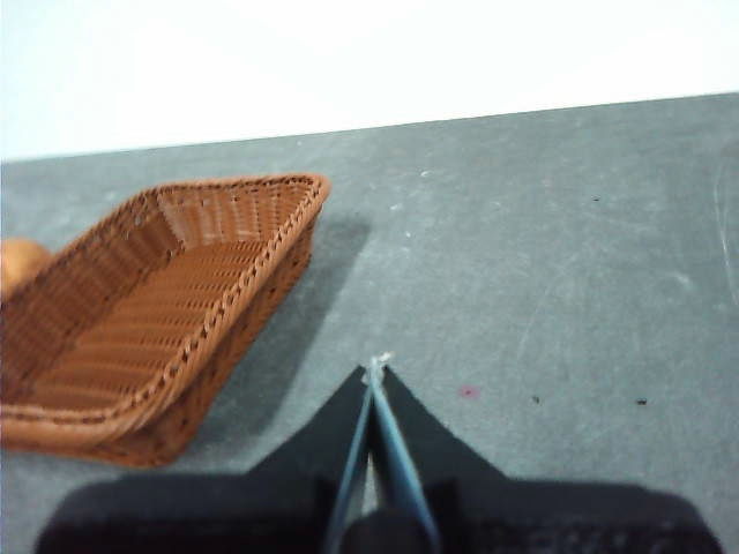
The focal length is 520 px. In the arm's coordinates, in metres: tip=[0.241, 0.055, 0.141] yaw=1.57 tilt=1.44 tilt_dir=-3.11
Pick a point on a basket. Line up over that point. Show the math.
Basket: at (124, 337)
Where the gripper would land: below the image
Error right in the image ≈ -0.209 m
Error up in the image ≈ 0.211 m
Image right, in the arm's axes = (cos(yaw), sin(yaw)) = (cos(1.57), sin(1.57)) = (0.001, 1.000)
Image up, in the arm's axes = (-sin(yaw), cos(yaw)) = (-1.000, 0.001)
Move = error right * image right + error up * image up = -0.209 * (0.001, 1.000) + 0.211 * (-1.000, 0.001) = (-0.211, -0.209) m
New position = tip + move = (0.241, 0.055) + (-0.211, -0.209) = (0.030, -0.154) m
Distance to move = sqrt((-0.211)^2 + (-0.209)^2) = 0.297 m
Lined up before the move (within 0.02 m)? 0.297 >= 0.02, so no
